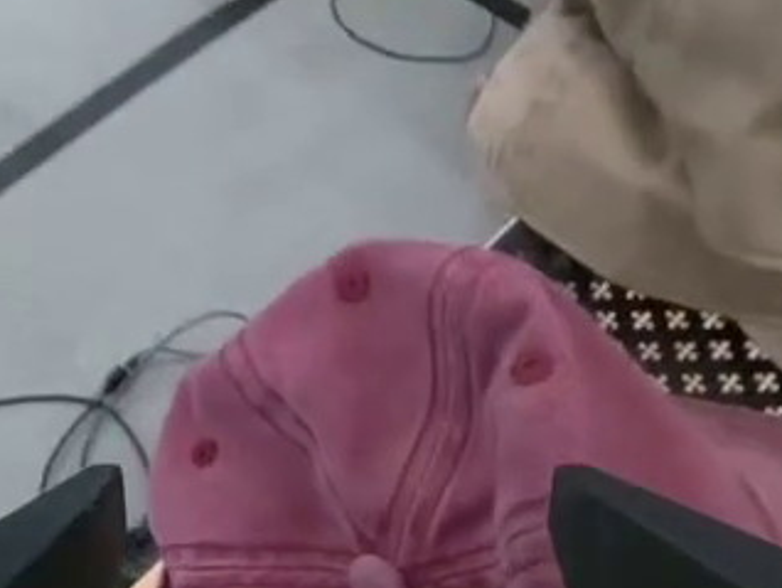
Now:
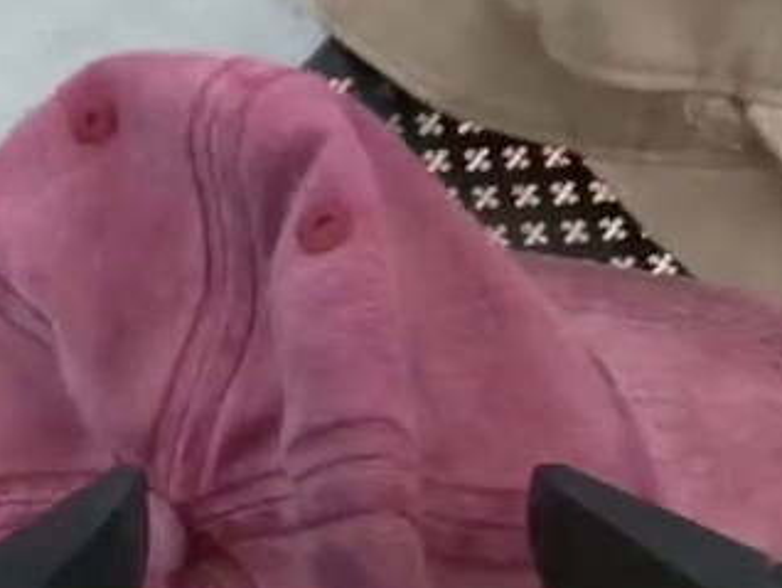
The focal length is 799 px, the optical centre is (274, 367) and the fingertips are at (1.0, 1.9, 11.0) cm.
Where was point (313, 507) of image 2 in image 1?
[521, 557]
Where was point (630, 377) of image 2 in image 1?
[774, 497]
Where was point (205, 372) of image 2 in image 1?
[429, 471]
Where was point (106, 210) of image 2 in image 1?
[360, 349]
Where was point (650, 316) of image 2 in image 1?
out of view
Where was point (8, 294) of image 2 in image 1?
[279, 406]
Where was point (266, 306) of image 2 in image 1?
[481, 423]
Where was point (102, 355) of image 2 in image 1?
[350, 454]
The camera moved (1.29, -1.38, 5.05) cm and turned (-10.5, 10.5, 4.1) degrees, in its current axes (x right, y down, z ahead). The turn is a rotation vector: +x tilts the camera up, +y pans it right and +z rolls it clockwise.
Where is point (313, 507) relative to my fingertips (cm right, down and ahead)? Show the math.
In image 1: (521, 557)
Lens distortion: small
With the camera's turn undone = (521, 557) rotated by (10.5, -10.5, -4.1) degrees = (370, 391)
Parallax in y = 391 - 507 = -116 px
Pixels from centre = 391 - 367 = 24 px
Depth = (focal length * move down - pixels from centre * move ahead) / parallax = (799 * (-1.38) - 24 * 5.05) / (-116) = (-1102.62 - 121.2) / (-116) = -1223.82 / (-116) = 10.6 cm
Right of the camera = (x - centre x) * depth / focal length = (313 - 274) * 10.6 / 799 = 0.5 cm
Down from the camera = (y - centre y) * depth / focal length = (507 - 367) * 10.6 / 799 = 1.9 cm
From the fingertips = (right, down, depth) - fingertips = (0.5, 1.9, 10.6) - (1.0, 1.9, 11.0) = (-0.5, 0.0, -0.4) cm
Between the fingers? yes
